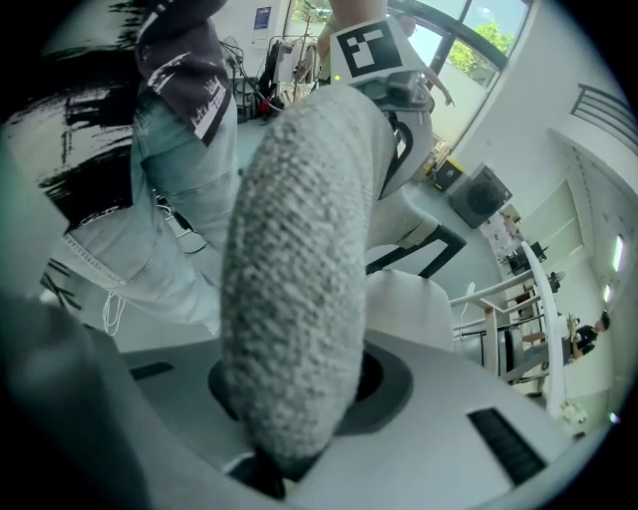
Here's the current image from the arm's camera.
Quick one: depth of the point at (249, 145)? ~64.5 inches
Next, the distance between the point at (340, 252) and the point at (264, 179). ~3.7 inches
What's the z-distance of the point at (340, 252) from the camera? ~4.9 inches
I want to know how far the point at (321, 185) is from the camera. ~4.9 inches
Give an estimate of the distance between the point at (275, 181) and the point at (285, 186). ~0.4 inches
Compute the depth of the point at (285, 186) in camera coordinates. ~4.8 inches
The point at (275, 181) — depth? ~4.9 inches
